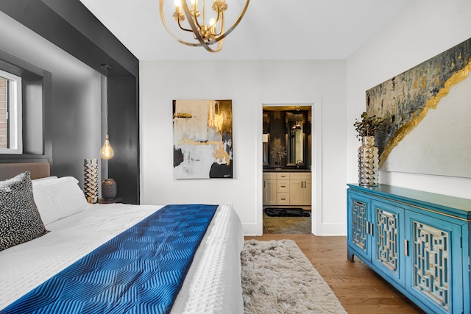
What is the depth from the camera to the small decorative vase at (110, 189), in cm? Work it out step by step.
Edge pixels: (109, 178), (109, 199)
Real span parallel to the image plane ~ 28.0 cm
Span in pixels = 199 - 178 = 21 px
Focal length ~ 260 px
Depth = focal length * real span / span in pixels = 260 * 28.0 / 21 = 346.7 cm
